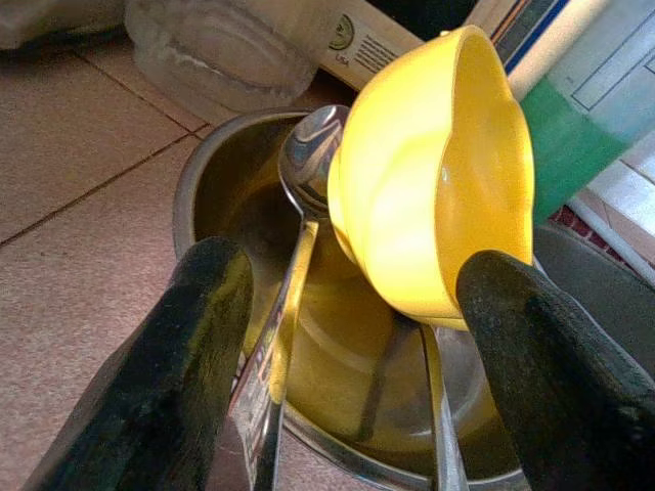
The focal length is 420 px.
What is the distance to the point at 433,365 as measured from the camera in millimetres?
139

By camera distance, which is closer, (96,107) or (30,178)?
(30,178)

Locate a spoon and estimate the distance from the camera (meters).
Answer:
(306,174), 0.158 meters

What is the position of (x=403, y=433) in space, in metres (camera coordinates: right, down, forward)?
(0.024, 0.062, 0.136)

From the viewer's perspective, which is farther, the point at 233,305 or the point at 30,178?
the point at 30,178

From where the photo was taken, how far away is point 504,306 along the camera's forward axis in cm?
8.3

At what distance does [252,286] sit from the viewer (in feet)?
0.328

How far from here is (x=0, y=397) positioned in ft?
0.351

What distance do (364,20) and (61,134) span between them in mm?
155

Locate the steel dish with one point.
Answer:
(220,174)

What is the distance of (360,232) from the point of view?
12.0cm

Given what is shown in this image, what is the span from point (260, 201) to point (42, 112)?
9.7 cm

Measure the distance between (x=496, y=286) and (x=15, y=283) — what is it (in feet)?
0.447

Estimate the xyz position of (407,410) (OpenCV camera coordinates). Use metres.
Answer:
(0.027, 0.058, 0.145)

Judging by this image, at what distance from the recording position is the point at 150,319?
67mm

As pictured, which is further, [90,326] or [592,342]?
[90,326]

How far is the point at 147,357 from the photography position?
61 millimetres

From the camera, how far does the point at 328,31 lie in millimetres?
224

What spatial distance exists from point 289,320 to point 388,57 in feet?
0.559
